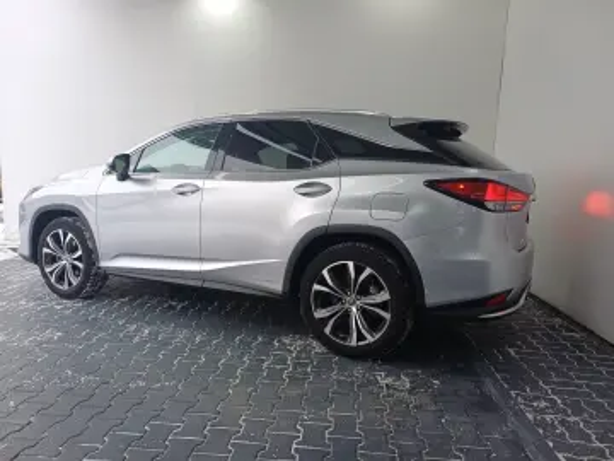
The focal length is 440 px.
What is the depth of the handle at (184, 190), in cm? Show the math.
Opposite edges: (173, 191), (199, 186)
True size ≈ 20.9 cm
Apparent size = √((199 - 173)² + (191 - 186)²) = 26 px
Depth = focal length · true size / apparent size = 440 · 20.9 / 26 = 353.7 cm
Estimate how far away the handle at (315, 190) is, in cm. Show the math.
Opposite edges: (293, 189), (331, 189)
True size ≈ 25.4 cm
Apparent size = 331 - 293 = 38 px
Depth = focal length · true size / apparent size = 440 · 25.4 / 38 = 294.1 cm
